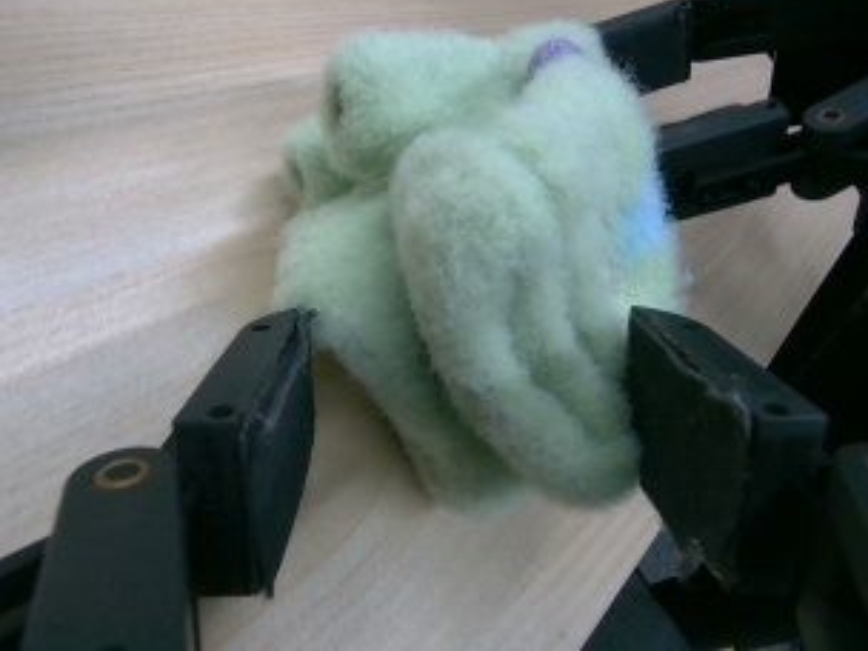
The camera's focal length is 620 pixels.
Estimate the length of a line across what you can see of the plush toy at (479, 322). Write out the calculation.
True size ≈ 8.1 cm
Edges: (466, 36), (489, 510)
Size in the image = √((489 - 466)² + (510 - 36)²) = 475 px
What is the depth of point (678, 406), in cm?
7.9
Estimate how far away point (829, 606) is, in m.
0.06
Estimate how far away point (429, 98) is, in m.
0.10
